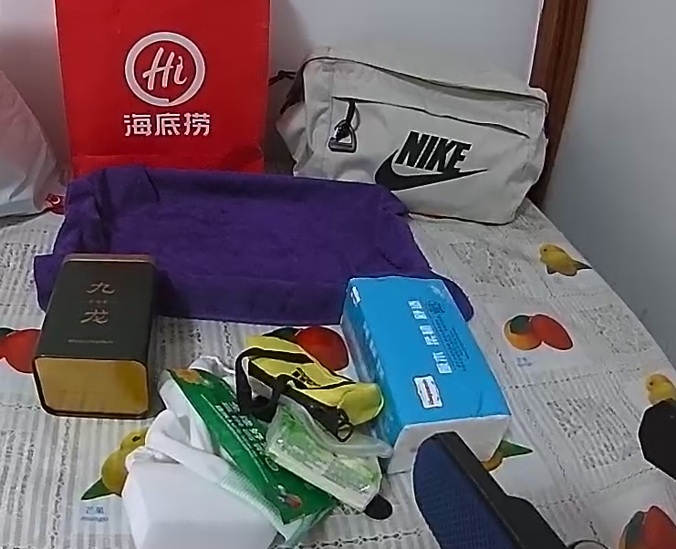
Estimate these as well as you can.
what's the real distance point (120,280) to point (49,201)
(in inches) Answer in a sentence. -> A string stretched from point (120,280) to point (49,201) would measure 9.9 inches.
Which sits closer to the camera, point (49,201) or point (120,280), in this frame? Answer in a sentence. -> The nearer to the camera, of point (49,201) and point (120,280), is point (120,280).
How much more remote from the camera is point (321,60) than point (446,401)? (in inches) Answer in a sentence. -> Taking point (446,401) as the reference, point (321,60) is farther away by 10.9 inches.
